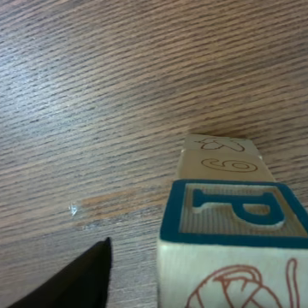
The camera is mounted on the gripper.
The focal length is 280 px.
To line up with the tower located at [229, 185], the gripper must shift right.
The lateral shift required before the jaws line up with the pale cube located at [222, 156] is 1.2 cm right.
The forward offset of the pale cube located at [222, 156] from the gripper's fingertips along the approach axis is 1.7 cm.
